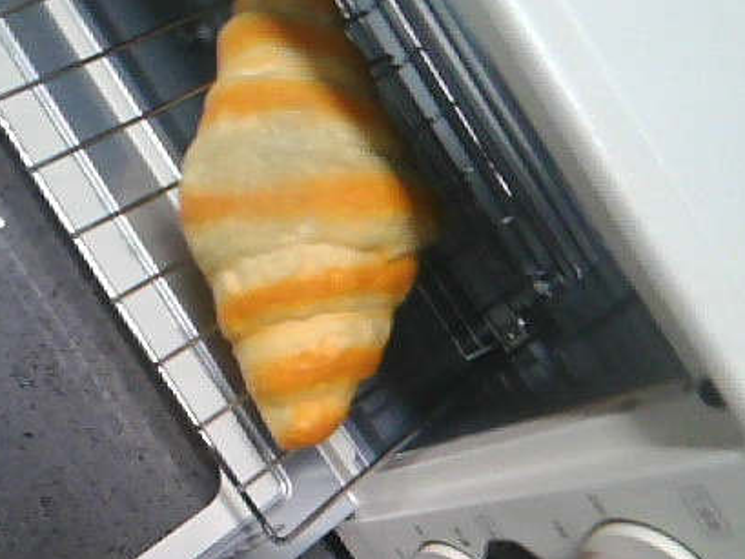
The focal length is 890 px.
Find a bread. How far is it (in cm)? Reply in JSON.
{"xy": [308, 213], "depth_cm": 25.3}
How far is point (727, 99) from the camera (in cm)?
22.4
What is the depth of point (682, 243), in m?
0.196
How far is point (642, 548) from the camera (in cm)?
22.2
